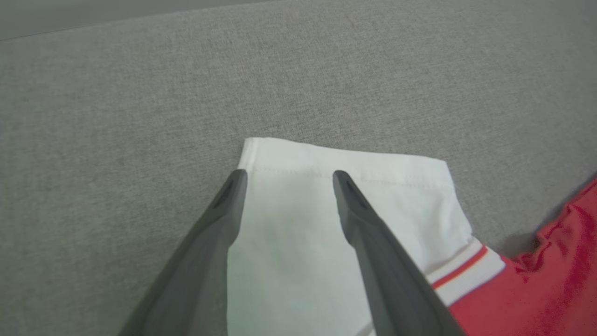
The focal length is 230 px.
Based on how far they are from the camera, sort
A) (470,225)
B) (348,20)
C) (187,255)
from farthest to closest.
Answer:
(348,20), (470,225), (187,255)

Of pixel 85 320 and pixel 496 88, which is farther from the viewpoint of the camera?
pixel 496 88

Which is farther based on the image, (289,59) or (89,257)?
(289,59)

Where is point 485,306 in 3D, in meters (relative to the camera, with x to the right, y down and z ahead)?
(0.101, 0.080, 0.118)

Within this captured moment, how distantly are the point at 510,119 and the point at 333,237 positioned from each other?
15.9cm

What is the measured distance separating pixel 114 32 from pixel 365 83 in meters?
0.169

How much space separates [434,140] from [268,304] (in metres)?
0.140

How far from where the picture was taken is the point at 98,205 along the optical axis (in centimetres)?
11.4

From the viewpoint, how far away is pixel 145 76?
135mm

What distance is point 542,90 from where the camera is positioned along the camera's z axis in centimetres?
17.4

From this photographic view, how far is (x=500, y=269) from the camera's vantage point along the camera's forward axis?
0.118m

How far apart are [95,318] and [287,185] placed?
115 mm

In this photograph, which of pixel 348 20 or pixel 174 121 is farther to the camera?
pixel 348 20

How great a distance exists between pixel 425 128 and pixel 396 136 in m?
0.023

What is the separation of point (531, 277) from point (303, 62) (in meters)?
0.191

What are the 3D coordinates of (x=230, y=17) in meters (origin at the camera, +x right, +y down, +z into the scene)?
(-0.048, -0.100, 0.155)

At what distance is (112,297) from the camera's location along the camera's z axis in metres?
0.105

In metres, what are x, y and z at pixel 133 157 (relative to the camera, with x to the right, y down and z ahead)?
(-0.091, -0.002, 0.122)

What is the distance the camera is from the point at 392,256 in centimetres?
6.3

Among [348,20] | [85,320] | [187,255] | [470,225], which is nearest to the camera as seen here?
[187,255]

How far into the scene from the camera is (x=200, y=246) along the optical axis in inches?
2.68

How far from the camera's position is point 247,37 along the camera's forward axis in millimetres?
151

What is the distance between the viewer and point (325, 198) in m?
0.128
